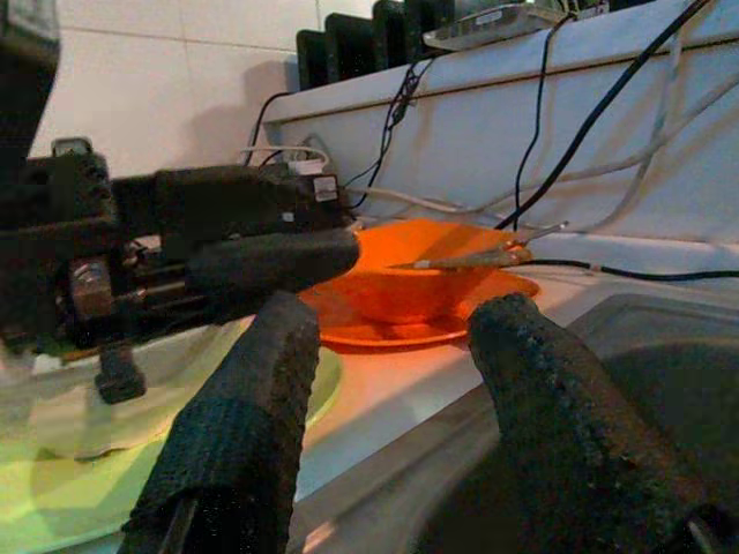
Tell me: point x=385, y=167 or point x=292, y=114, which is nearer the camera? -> point x=385, y=167
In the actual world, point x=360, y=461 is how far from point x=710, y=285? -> about 13.2 inches
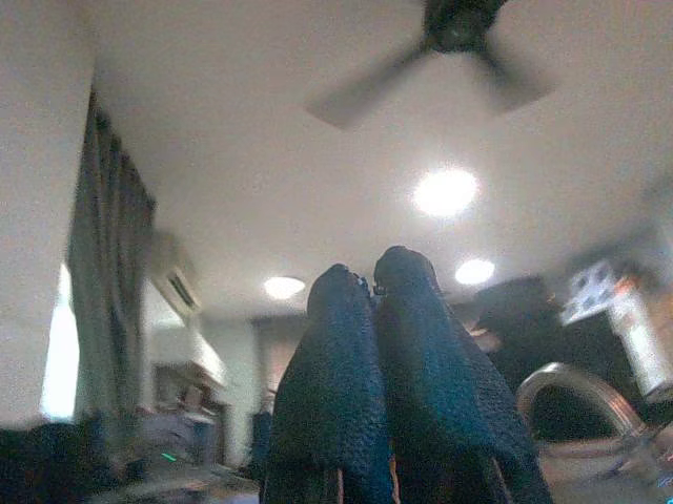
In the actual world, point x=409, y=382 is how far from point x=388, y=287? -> about 1.0 inches
